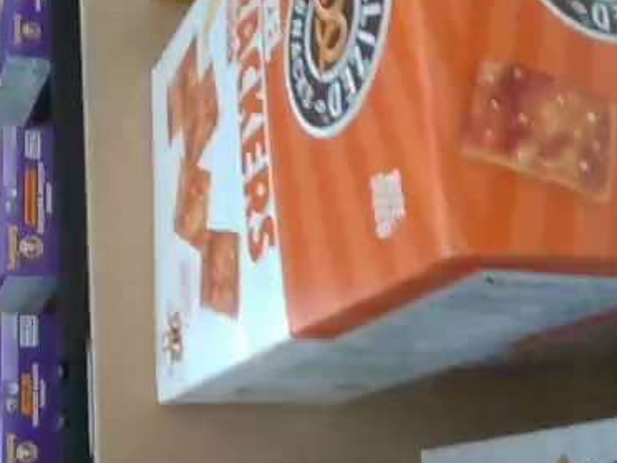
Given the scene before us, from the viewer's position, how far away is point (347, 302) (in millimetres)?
229

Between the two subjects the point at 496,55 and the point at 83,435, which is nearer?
the point at 496,55

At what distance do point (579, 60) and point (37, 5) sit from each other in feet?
2.503

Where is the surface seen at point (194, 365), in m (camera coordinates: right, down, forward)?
(-0.038, 0.045, 0.334)

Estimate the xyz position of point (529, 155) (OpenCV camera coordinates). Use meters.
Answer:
(0.044, -0.015, 0.202)

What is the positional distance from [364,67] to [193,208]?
0.414ft

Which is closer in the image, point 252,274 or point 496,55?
point 496,55

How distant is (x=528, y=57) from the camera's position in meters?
0.210

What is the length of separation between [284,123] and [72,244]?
0.178 m

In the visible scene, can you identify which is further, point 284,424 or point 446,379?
point 446,379

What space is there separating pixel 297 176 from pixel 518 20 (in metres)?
0.071

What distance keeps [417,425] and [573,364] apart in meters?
0.080

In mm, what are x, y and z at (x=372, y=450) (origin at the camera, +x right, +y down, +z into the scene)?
(25, 86, 400)

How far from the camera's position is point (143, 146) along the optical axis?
0.403m

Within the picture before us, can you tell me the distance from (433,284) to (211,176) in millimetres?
128

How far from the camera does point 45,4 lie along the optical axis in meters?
0.896

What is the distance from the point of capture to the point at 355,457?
39.7 cm

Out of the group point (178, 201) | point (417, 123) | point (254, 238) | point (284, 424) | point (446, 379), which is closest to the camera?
point (417, 123)

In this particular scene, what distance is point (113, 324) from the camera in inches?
14.81

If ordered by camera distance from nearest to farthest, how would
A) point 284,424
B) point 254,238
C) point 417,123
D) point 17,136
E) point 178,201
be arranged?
1. point 417,123
2. point 254,238
3. point 178,201
4. point 284,424
5. point 17,136

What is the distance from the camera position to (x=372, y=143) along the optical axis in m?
0.219

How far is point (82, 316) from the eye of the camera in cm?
39.3

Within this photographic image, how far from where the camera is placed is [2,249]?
0.822m
